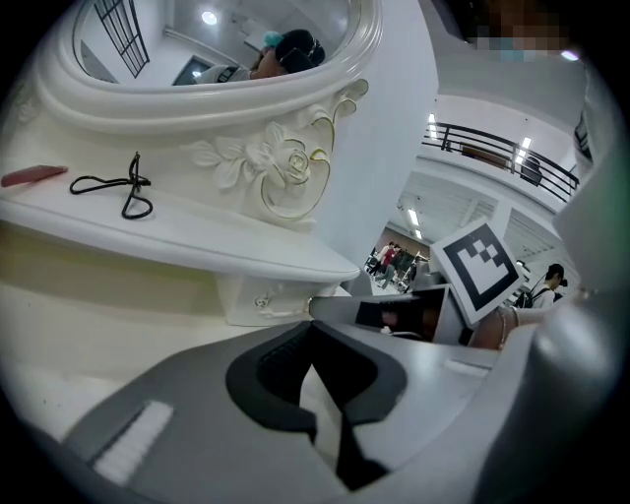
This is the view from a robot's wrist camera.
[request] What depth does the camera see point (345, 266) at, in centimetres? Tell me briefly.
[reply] It's roughly 20.6 centimeters from the lens.
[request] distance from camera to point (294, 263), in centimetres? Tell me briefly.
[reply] Looks like 12.9 centimeters.
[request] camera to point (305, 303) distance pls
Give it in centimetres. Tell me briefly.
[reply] Around 17.7 centimeters.
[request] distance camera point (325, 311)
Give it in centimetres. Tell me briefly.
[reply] I'd say 14.2 centimeters.
